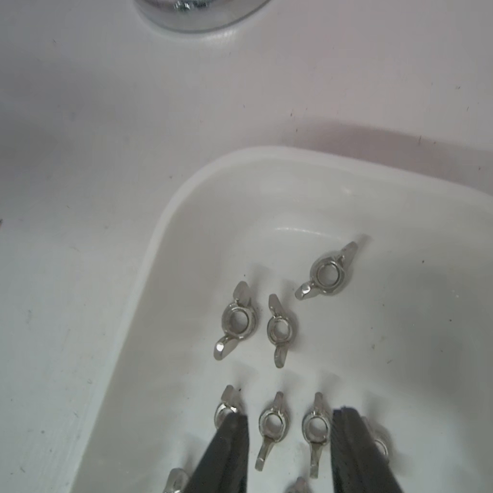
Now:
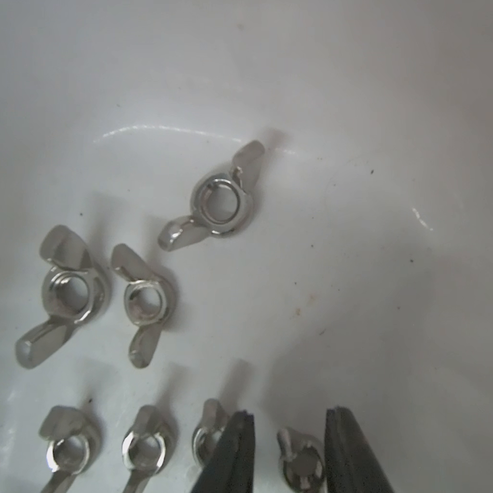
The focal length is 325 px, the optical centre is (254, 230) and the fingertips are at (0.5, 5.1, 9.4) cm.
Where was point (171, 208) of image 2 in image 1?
[296, 275]
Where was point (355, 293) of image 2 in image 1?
[405, 336]
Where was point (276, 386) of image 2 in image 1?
[357, 393]
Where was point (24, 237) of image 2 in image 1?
[215, 286]
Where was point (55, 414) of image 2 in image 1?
[228, 390]
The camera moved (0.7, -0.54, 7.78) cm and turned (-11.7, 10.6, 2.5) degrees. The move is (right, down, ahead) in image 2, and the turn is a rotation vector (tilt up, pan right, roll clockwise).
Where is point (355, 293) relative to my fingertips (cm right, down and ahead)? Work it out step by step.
Same point in image 1: (405, 336)
Lens distortion: small, but non-square pixels can throw off triangulation
Estimated depth ≈ 10.3 cm
Right of the camera = (x - centre x) × depth / focal length = (355 - 254) × 10.3 / 325 = 3.2 cm
Down from the camera = (y - centre y) × depth / focal length = (293 - 230) × 10.3 / 325 = 2.0 cm
From the fingertips = (right, down, depth) - fingertips = (3.2, 2.0, 10.3) - (0.5, 5.1, 9.4) = (2.7, -3.1, 0.9) cm
Between the fingers? no
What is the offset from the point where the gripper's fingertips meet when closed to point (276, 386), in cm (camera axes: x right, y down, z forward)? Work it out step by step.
Same point in image 1: (357, 393)
Lens distortion: small
Corrected for the turn = (357, 393) rotated by (11.7, -10.6, -2.5) degrees = (294, 309)
Parallax in y = 309 - 386 = -77 px
Pixels from centre = 309 - 230 = 79 px
Depth = (focal length × move down - pixels from centre × move ahead) / parallax = (325 × (-0.54) - 79 × 7.78) / (-77) = (-175.5 - 614.62) / (-77) = -790.12 / (-77) = 10.3 cm
Right of the camera ≈ 0.7 cm
Down from the camera ≈ 4.6 cm
From the fingertips = (right, down, depth) - fingertips = (0.7, 4.6, 10.3) - (0.5, 5.1, 9.4) = (0.2, -0.5, 0.9) cm
Between the fingers? maybe
